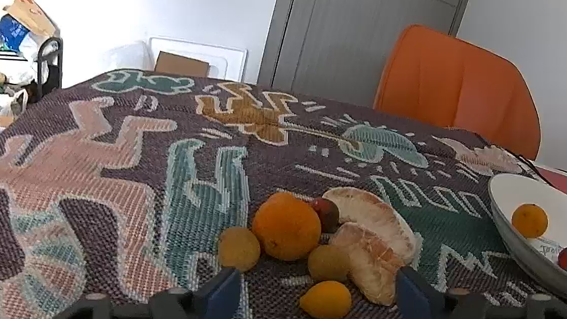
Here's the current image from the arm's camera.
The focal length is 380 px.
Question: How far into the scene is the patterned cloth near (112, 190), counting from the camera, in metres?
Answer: 0.241 m.

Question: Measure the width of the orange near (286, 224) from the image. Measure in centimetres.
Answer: 4.2 cm.

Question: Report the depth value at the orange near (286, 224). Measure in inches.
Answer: 9.0 in.

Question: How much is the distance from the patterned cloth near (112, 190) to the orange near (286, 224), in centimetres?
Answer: 13.1 cm.

